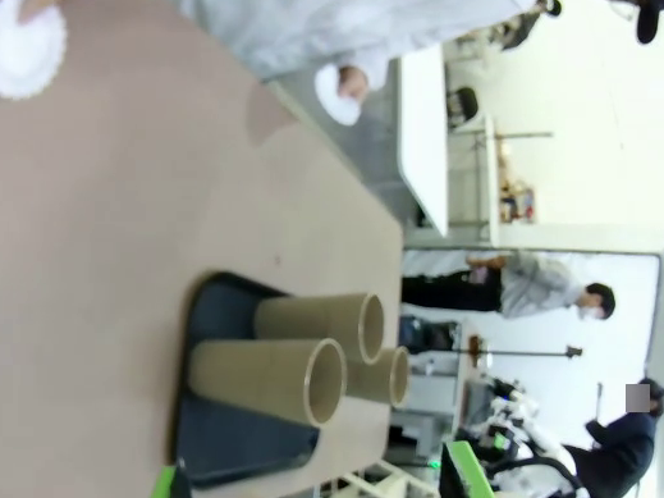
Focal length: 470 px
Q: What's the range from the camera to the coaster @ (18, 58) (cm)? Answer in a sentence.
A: In camera coordinates, the coaster @ (18, 58) has a depth of 31.6 cm.
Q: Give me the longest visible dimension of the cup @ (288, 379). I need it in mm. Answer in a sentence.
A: A ruler laid along the cup @ (288, 379) would read about 172 mm.
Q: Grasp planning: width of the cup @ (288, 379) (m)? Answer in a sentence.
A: The cup @ (288, 379) is roughly 0.073 m across.
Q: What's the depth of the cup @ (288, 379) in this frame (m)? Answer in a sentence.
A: From the viewpoint of this photo, the cup @ (288, 379) is 0.436 m away.
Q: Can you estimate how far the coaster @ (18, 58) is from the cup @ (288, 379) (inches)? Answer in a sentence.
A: The straight-line distance between the cup @ (288, 379) and the coaster @ (18, 58) is 14.9 in.
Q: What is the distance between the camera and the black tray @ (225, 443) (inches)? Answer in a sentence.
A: The black tray @ (225, 443) sits 22.5 in from the camera.
